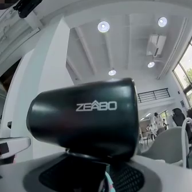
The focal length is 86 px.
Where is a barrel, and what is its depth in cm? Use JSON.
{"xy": [85, 118], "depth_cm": 7.8}
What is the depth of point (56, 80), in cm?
54.0
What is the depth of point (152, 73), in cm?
524.8
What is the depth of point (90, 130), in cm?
7.6
